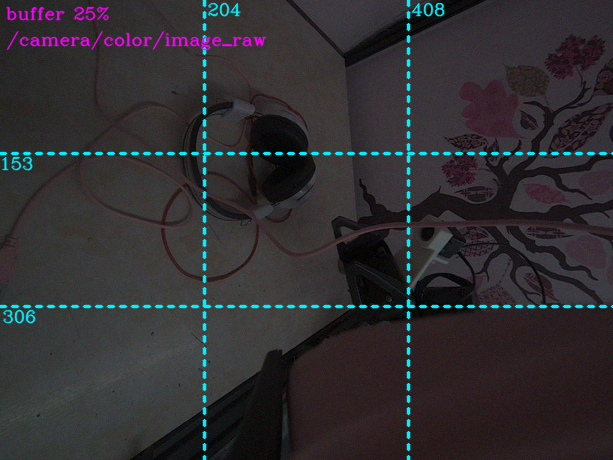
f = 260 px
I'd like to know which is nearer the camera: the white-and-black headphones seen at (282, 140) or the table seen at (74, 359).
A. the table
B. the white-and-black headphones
A
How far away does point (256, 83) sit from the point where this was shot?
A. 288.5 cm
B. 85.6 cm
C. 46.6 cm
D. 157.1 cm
C
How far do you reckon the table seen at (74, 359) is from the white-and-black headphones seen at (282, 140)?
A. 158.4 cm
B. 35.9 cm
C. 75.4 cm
B
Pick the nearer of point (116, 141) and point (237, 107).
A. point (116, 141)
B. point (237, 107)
A
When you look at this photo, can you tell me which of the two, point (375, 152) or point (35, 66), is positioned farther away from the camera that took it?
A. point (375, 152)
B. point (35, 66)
A
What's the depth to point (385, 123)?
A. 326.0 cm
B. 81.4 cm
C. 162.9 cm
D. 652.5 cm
B
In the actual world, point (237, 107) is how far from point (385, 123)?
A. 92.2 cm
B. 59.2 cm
B
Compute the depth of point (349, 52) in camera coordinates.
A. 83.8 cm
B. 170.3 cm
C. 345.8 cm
A
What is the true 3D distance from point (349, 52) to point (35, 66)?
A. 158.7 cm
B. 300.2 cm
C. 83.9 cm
C
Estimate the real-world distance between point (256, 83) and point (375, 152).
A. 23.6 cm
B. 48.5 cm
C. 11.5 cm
B
